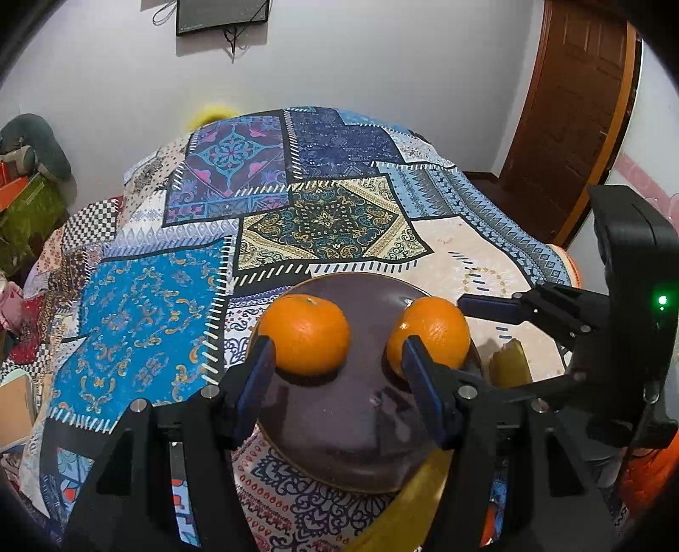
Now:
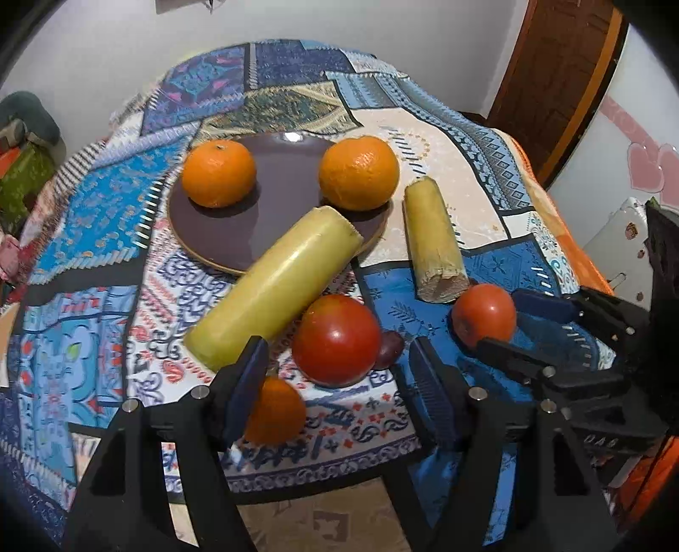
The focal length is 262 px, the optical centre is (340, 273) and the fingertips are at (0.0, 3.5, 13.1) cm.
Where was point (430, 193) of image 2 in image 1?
[519, 365]
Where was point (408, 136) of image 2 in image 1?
[484, 272]
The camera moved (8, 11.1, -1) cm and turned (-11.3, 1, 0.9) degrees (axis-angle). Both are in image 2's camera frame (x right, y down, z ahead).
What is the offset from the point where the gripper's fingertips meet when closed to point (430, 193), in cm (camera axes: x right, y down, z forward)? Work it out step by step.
Same point in image 1: (519, 365)
Lens distortion: too large to triangulate
Depth ≈ 20.6 cm
Right of the camera ≈ 7.6 cm
Down from the camera ≈ -6.8 cm
From the fingertips = (right, down, depth) - fingertips = (7.6, -6.8, 20.6) - (0.0, 3.5, 13.1) = (7.6, -10.3, 7.5) cm
Would closing now pinch that exact spot? no
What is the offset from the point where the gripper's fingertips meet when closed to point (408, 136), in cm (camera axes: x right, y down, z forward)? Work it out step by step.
Same point in image 1: (484, 272)
Lens distortion: too large to triangulate
Depth ≈ 28.2 cm
Right of the camera ≈ 8.3 cm
Down from the camera ≈ -16.8 cm
From the fingertips = (right, down, depth) - fingertips = (8.3, -16.8, 28.2) - (0.0, 3.5, 13.1) = (8.3, -20.3, 15.1) cm
Would closing now pinch that exact spot? no
